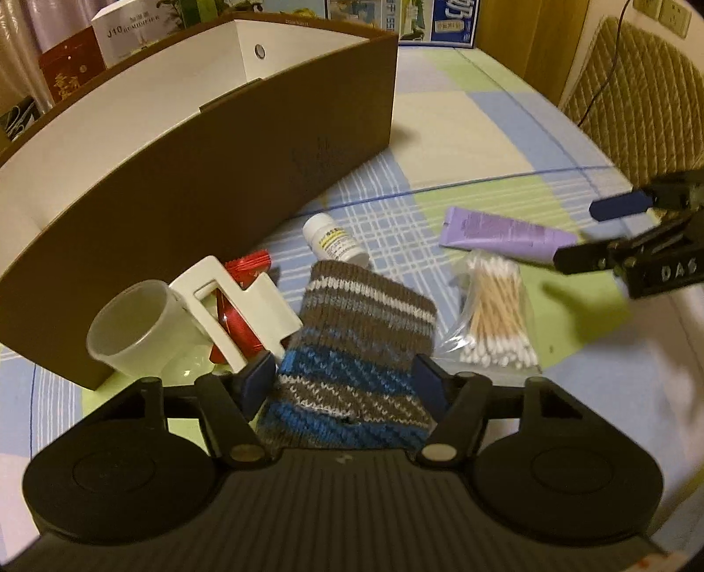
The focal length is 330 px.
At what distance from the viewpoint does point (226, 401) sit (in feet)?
0.267

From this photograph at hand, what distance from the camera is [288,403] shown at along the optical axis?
0.136 metres

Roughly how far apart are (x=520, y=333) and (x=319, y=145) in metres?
0.188

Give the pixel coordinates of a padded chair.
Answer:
(634, 101)

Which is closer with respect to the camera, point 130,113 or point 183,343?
point 183,343

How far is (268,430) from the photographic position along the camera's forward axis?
128 mm

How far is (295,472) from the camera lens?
5.5 centimetres

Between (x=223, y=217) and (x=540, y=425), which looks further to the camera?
(x=223, y=217)

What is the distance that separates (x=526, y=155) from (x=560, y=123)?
136mm

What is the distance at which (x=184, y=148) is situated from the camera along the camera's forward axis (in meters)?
0.144

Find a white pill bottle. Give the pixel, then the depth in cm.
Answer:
(336,242), 21.3 cm

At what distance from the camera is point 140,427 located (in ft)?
0.199

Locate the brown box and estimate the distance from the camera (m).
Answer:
(219, 175), 0.175 m

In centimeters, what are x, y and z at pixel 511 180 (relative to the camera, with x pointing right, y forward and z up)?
(16.4, 28.0, 9.6)

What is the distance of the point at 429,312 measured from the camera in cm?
19.3

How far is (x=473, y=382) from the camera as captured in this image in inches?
3.63

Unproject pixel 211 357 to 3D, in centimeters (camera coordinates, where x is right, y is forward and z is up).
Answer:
(-8.1, 18.6, -4.9)

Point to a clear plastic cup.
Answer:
(131, 330)

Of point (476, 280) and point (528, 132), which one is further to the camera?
point (528, 132)

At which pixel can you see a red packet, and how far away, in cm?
(236, 323), 18.3 cm

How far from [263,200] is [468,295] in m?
0.151

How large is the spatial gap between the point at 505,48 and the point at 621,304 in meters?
0.707
